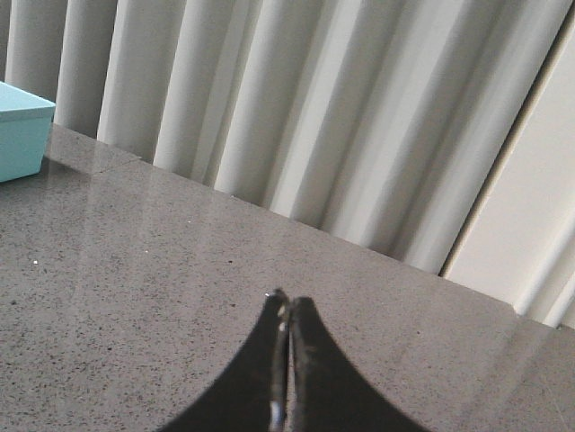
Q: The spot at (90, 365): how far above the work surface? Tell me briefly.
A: Its height is 0.0 cm.
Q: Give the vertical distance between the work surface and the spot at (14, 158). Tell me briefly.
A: It's 3.7 cm up.
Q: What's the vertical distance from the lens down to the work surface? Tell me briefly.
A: It's 28.8 cm up.
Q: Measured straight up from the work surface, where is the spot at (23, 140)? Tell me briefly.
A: Its height is 6.0 cm.
